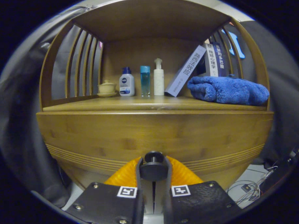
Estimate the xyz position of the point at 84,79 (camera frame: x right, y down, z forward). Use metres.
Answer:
(-0.251, -0.145, 0.344)

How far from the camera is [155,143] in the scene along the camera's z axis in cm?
15.1

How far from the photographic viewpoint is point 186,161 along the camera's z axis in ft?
0.503

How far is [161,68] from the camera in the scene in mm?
477

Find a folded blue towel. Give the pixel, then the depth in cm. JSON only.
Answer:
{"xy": [227, 90], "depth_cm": 14.8}

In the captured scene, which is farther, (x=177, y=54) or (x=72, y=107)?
(x=177, y=54)

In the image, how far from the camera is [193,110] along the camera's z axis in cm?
14.7

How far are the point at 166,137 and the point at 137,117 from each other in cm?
5.3

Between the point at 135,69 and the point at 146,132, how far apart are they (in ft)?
1.422

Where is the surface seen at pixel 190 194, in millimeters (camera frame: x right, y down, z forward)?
(29, 67, 50)

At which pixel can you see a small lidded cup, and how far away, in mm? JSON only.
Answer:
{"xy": [106, 87], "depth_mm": 408}

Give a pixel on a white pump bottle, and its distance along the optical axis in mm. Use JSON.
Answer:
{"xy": [158, 77], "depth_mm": 431}

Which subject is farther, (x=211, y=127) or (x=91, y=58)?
(x=91, y=58)

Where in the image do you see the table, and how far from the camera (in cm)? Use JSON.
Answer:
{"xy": [152, 104], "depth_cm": 15.0}

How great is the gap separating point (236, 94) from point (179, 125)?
127 mm

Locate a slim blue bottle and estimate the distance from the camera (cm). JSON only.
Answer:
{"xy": [145, 80], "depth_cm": 41.6}

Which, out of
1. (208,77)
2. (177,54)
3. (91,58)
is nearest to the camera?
(208,77)

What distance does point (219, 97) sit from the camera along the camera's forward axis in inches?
6.15

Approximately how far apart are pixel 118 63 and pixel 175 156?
52.1 cm

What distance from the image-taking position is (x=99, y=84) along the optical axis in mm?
477

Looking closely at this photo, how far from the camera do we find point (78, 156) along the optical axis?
165mm

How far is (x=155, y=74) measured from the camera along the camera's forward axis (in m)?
0.434

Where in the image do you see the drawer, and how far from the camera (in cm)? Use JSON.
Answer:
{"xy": [125, 136], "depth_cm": 15.1}
